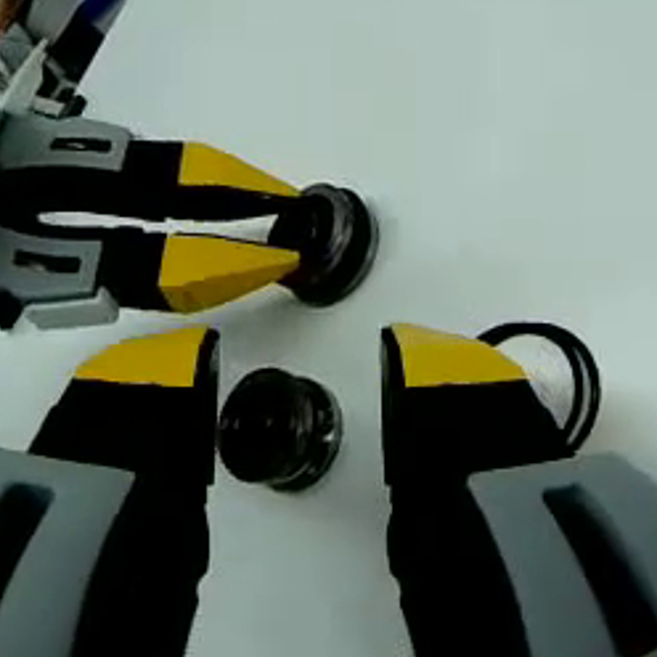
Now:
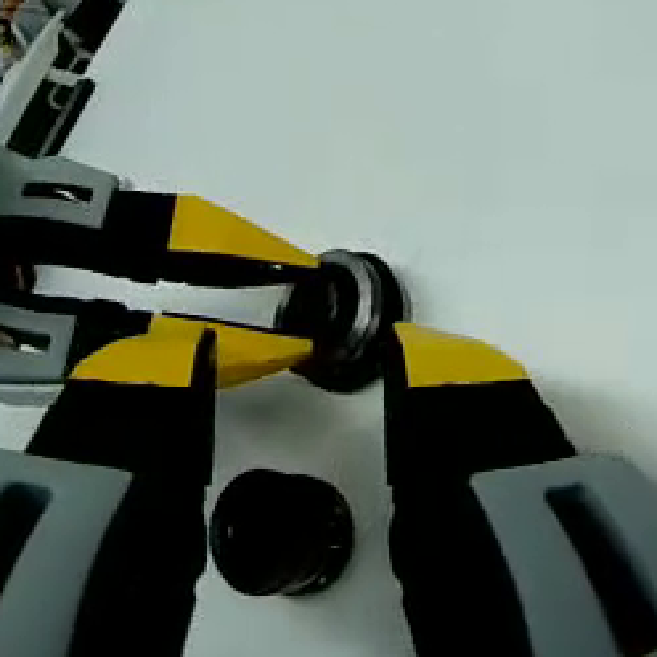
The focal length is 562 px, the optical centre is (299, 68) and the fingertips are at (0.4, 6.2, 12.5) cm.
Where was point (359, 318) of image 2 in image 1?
[335, 234]
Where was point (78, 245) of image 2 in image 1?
[99, 187]
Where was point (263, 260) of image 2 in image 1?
[256, 192]
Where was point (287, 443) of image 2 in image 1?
[277, 347]
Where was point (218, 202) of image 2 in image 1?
[218, 147]
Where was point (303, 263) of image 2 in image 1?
[289, 194]
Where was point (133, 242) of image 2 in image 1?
[147, 182]
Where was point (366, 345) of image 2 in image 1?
[342, 255]
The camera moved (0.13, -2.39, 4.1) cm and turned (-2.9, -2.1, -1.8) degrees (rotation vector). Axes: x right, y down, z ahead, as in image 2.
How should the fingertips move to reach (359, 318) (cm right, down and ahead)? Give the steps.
Match in image 1: (335, 234)
Lens distortion: too large to triangulate
Depth by eye: about 14.5 cm
Right of the camera: about 1.7 cm
Down from the camera: about 7.0 cm
From the fingertips = (right, down, depth) - fingertips = (1.7, 7.0, 14.5) - (0.4, 6.2, 12.5) = (1.3, 0.8, 2.0) cm
Would the fingertips close on that exact spot? no
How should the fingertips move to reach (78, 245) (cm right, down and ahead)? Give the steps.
Match in image 1: (99, 187)
Lens distortion: too large to triangulate
Depth by eye: about 16.7 cm
Right of the camera: about -7.2 cm
Down from the camera: about 5.8 cm
From the fingertips = (right, down, depth) - fingertips = (-7.2, 5.8, 16.7) - (0.4, 6.2, 12.5) = (-7.6, -0.4, 4.2) cm
Would the fingertips close on that exact spot? no
